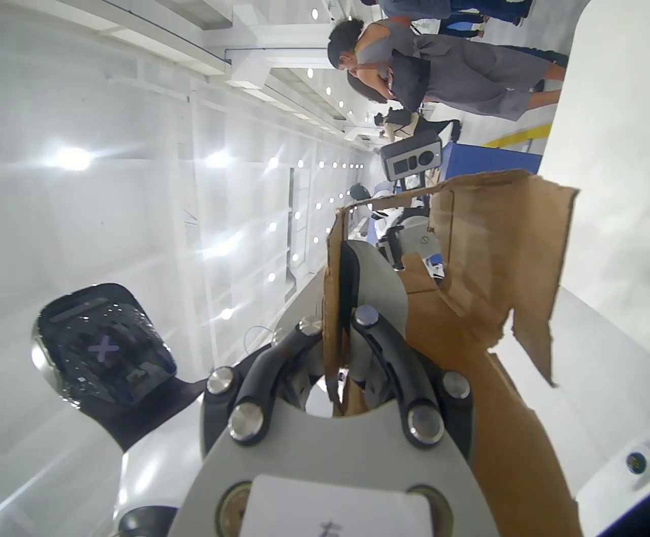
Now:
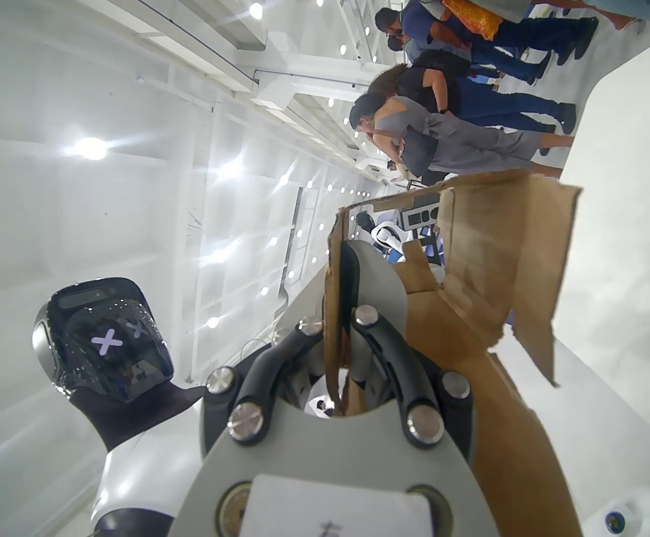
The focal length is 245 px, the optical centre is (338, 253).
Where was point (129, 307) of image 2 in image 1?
[123, 312]
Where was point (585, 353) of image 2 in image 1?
[594, 298]
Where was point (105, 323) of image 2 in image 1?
[101, 331]
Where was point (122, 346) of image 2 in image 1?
[119, 351]
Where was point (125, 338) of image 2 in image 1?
[123, 343]
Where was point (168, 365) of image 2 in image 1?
[170, 363]
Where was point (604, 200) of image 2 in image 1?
[604, 133]
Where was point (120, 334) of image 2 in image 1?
[117, 339]
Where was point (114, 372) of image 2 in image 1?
[116, 377]
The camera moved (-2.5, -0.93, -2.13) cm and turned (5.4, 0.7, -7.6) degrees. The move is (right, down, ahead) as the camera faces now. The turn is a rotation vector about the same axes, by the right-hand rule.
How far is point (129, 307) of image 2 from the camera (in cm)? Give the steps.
Match in image 1: (123, 312)
Lens distortion: too large to triangulate
Estimated depth ≈ 38.4 cm
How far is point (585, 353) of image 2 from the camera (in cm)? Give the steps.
Match in image 1: (594, 298)
Lens distortion: too large to triangulate
Estimated depth ≈ 39.4 cm
